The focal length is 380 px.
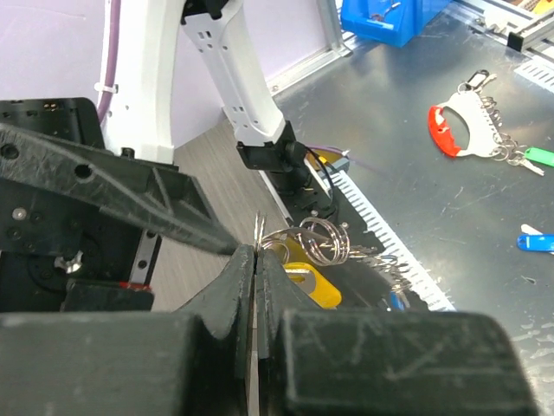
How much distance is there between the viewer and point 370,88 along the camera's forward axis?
74.5cm

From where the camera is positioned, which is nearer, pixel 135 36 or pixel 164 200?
pixel 164 200

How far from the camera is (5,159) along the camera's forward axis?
158 mm

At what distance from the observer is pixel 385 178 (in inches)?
24.26

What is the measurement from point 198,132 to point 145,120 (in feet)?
1.843

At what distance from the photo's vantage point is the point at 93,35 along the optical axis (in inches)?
25.50

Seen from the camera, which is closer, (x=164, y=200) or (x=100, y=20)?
(x=164, y=200)

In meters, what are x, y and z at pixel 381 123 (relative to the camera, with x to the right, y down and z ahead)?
(0.187, -0.152, 0.685)

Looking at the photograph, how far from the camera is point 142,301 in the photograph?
0.222 m

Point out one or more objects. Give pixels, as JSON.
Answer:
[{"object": "small yellow-headed key", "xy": [310, 283]}, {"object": "wire split rings", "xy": [323, 240]}]

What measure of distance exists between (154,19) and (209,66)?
0.142 metres

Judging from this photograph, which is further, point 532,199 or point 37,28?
point 37,28

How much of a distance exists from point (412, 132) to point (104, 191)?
59.0 centimetres

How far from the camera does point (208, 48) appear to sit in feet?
1.401

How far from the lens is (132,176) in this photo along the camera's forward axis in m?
0.182

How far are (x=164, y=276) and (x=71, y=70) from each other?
0.418 metres

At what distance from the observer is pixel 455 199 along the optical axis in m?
0.556

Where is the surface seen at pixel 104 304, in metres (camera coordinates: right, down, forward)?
(-0.097, 0.054, 0.205)
